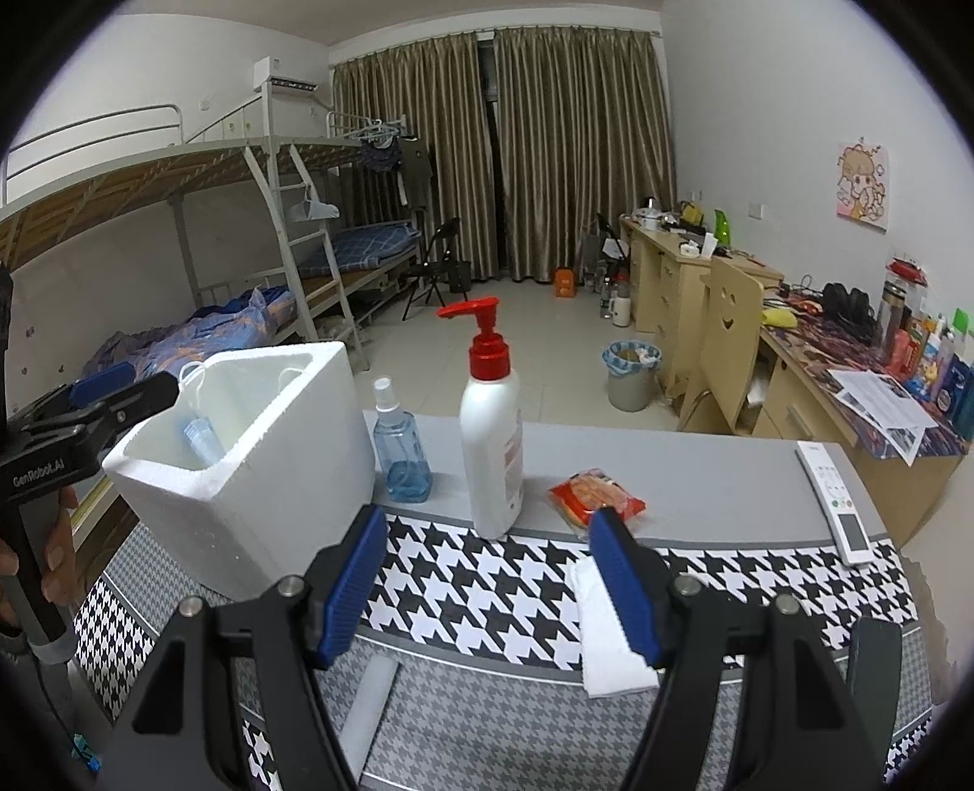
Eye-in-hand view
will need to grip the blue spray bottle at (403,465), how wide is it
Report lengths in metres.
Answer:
Around 0.040 metres across.
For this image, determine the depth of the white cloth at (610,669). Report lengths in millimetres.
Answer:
Maybe 194 millimetres.
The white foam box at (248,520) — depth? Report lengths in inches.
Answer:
Estimated at 6.8 inches.
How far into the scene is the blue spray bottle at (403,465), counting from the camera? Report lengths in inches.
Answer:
Roughly 13.1 inches.
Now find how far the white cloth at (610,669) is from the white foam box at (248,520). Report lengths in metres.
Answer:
Somewhere around 0.241 metres.
